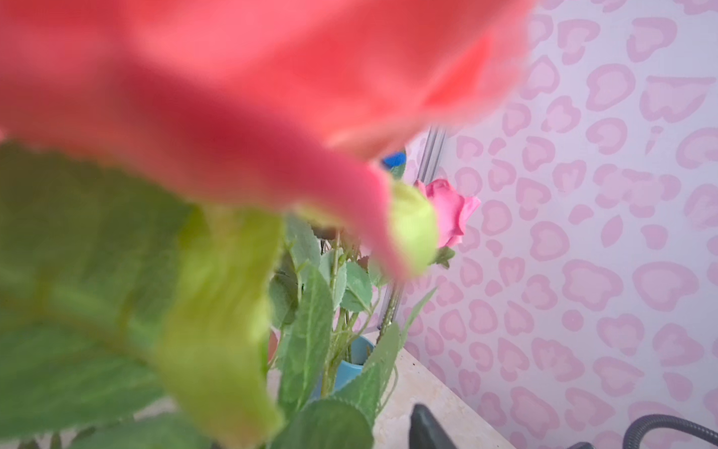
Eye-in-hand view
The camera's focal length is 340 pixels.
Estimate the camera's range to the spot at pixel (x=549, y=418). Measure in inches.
26.8 in
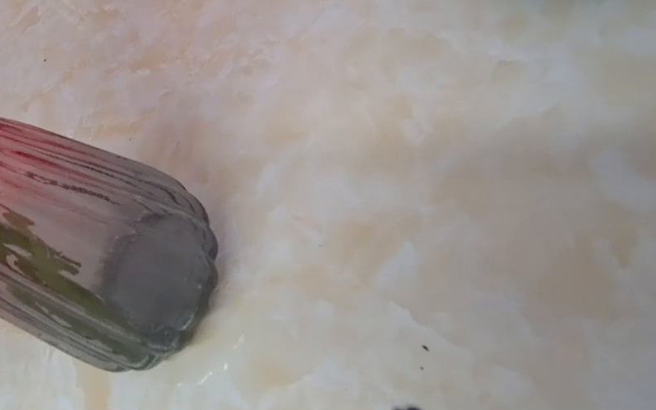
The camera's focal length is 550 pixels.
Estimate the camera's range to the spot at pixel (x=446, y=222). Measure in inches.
10.6 in
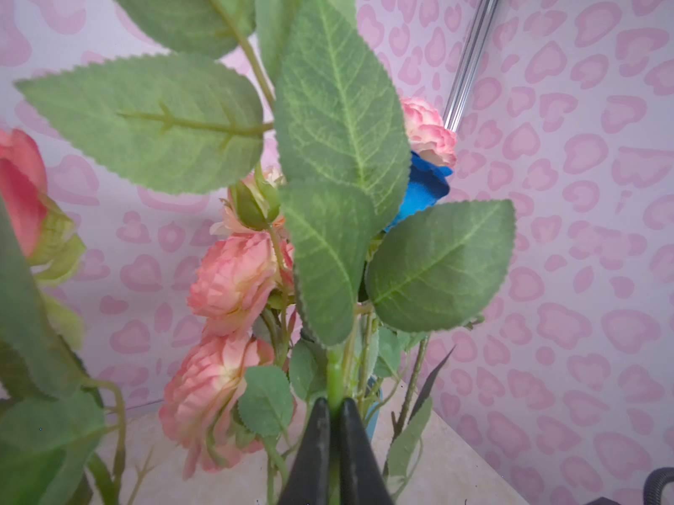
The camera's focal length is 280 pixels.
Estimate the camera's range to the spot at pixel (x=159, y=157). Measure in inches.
2.8 in
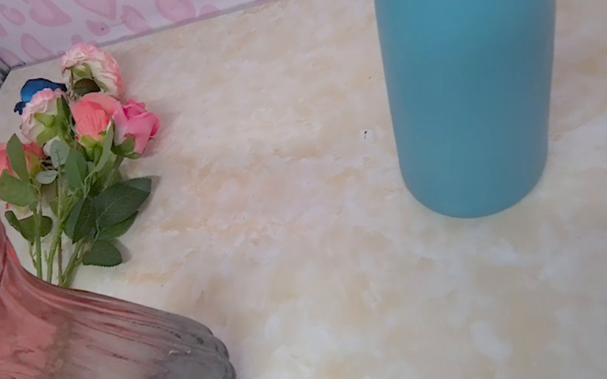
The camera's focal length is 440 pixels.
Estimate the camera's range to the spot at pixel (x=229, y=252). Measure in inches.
15.2 in
